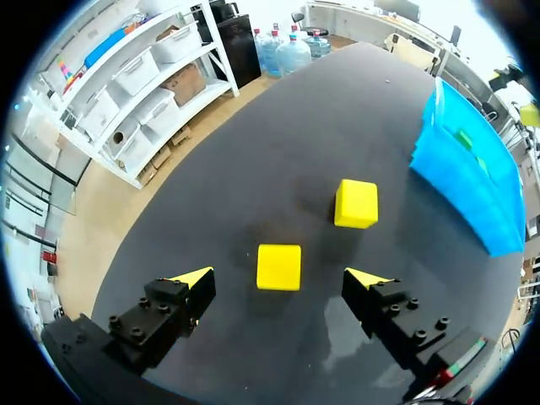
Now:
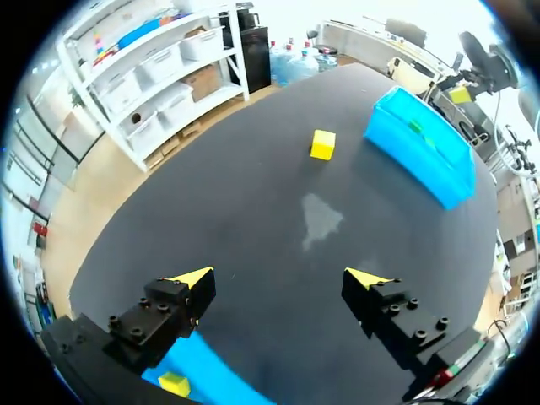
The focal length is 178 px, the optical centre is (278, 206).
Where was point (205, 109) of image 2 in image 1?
[192, 112]
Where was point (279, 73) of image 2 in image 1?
[269, 62]
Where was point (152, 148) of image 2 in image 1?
[143, 164]
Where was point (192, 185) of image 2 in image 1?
hidden
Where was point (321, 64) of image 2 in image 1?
[312, 47]
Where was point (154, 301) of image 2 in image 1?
on the gripper
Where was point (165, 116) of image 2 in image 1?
[150, 127]
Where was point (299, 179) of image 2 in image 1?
[316, 272]
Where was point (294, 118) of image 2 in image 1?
[297, 142]
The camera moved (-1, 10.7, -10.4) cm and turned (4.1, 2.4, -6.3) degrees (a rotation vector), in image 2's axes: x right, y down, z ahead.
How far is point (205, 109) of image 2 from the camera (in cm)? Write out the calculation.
Same point in image 1: (192, 112)
Lens distortion: too large to triangulate
Depth by eye ≈ 119.3 cm
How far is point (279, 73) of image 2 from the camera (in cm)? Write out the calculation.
Same point in image 1: (269, 62)
Lens distortion: too large to triangulate
Depth by eye ≈ 138.7 cm
